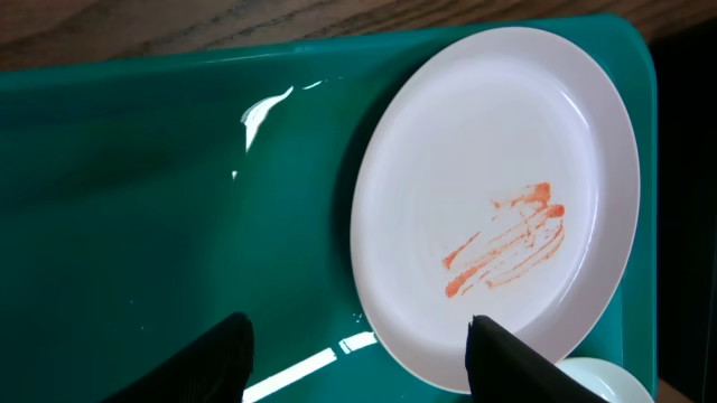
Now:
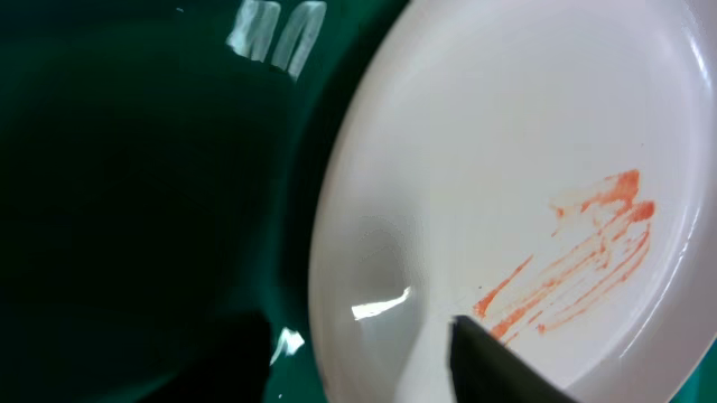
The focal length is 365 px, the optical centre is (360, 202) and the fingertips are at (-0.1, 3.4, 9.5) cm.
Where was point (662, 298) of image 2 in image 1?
[578, 273]
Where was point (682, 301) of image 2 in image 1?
[590, 276]
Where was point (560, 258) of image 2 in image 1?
[499, 235]
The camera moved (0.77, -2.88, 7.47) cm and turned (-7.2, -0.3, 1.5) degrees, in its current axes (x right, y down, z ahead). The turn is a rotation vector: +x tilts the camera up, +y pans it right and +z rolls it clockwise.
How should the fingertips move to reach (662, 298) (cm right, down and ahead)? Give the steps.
Same point in image 1: (578, 273)
Lens distortion: small
Without the rotation = (578, 273) rotated by (7.2, 0.3, -1.5) degrees = (578, 221)
Parallax in x = 578 - 662 = -84 px
Pixels from centre = 578 - 360 = 218 px
Depth = (focal length · move right - pixels from centre · move ahead) / parallax = (365 · 0.77 - 218 · 7.47) / (-84) = (281.05 - 1628.46) / (-84) = -1347.41 / (-84) = 16.0 cm
Right of the camera ≈ 13.4 cm
Down from the camera ≈ 4.3 cm
Offset = (right, down, depth) - fingertips = (13.4, 4.3, 16.0) - (-0.1, 3.4, 9.5) = (13.5, 0.9, 6.5) cm
Between the fingers? no
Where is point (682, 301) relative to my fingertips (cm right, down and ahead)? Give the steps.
Same point in image 1: (590, 276)
Lens distortion: small
Without the rotation = (590, 276) rotated by (7.2, 0.3, -1.5) degrees = (590, 223)
Parallax in x = 590 - 682 = -92 px
Pixels from centre = 590 - 360 = 230 px
Depth = (focal length · move right - pixels from centre · move ahead) / parallax = (365 · 0.77 - 230 · 7.47) / (-92) = (281.05 - 1718.1) / (-92) = -1437.05 / (-92) = 15.6 cm
Right of the camera ≈ 14.0 cm
Down from the camera ≈ 4.3 cm
Offset = (right, down, depth) - fingertips = (14.0, 4.3, 15.6) - (-0.1, 3.4, 9.5) = (14.1, 0.9, 6.1) cm
Between the fingers? no
